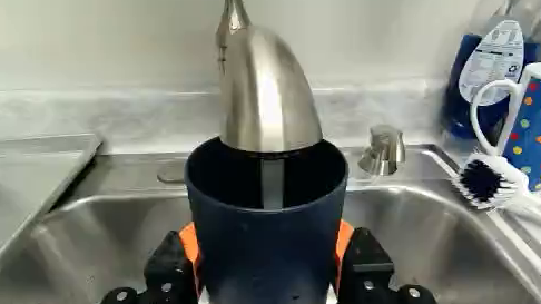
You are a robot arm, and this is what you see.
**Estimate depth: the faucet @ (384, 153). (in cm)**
Approx. 36.1 centimetres

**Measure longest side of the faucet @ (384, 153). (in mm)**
Approx. 68 millimetres

